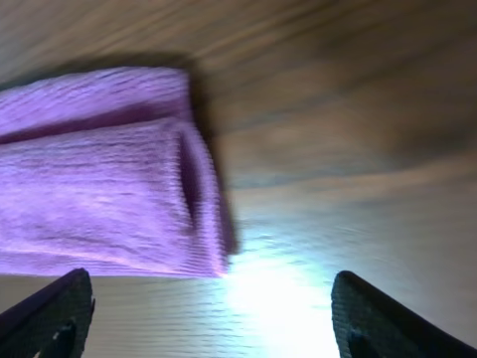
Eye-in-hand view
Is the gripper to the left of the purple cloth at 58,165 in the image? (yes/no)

No.

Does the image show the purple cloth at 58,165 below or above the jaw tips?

In the image, the purple cloth at 58,165 is above the jaw tips.

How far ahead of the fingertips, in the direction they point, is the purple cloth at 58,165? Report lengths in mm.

About 73 mm, forward only.

